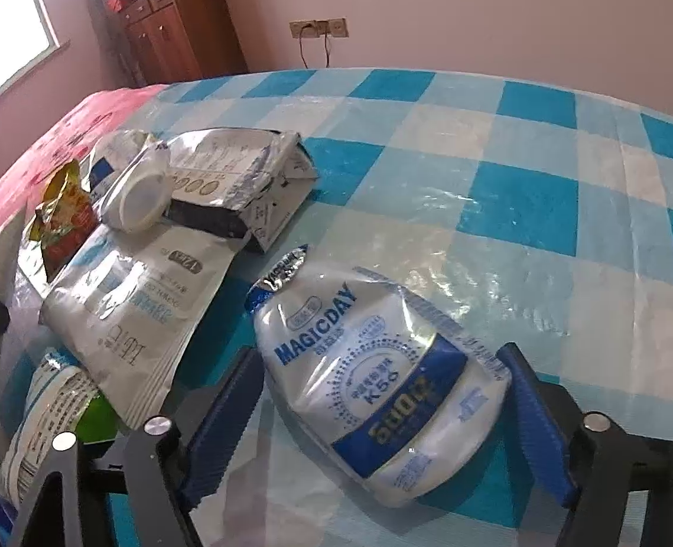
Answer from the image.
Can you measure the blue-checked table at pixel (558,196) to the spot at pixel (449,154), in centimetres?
about 6 cm
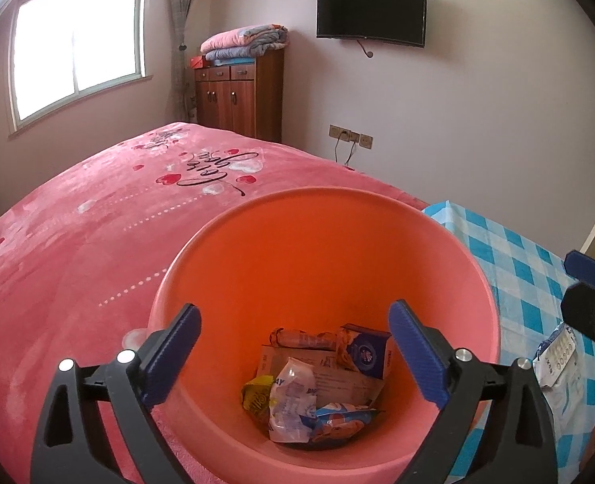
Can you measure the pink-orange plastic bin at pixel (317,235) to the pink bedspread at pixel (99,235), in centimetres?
about 58 cm
